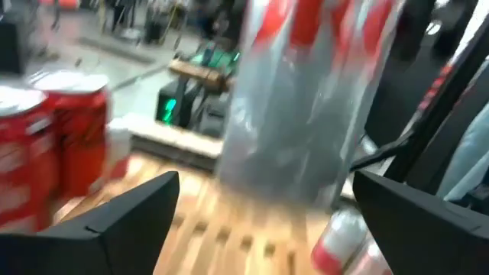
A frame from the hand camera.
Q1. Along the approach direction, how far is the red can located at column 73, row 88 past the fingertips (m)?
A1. 0.117 metres

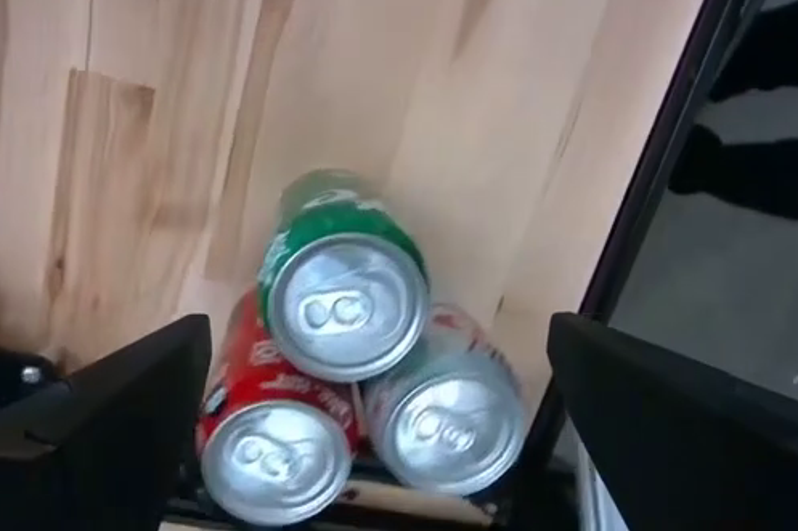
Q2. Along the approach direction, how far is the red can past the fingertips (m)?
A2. 0.064 metres

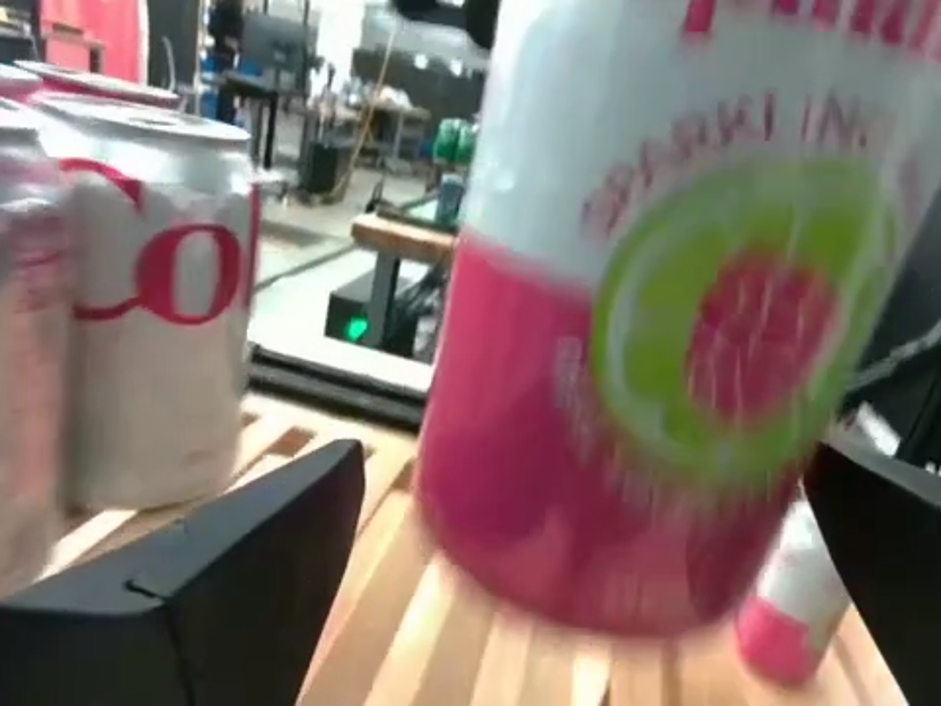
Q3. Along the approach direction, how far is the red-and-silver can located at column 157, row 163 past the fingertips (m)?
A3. 0.077 metres

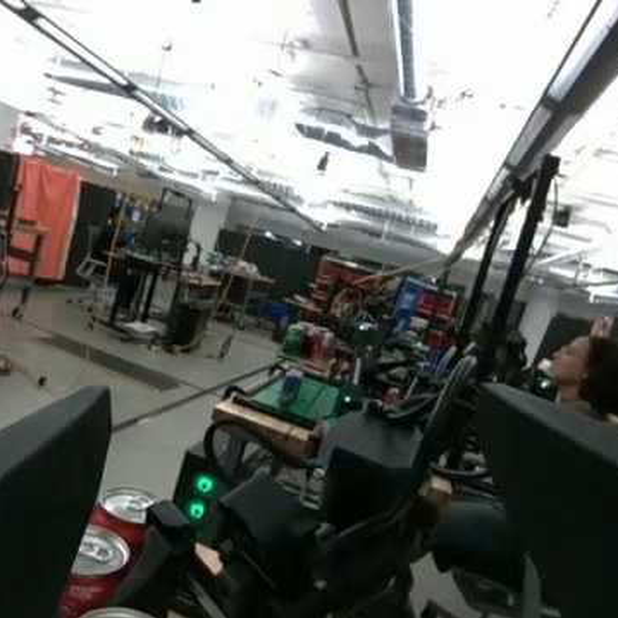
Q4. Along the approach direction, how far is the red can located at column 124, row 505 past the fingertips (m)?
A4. 0.243 metres

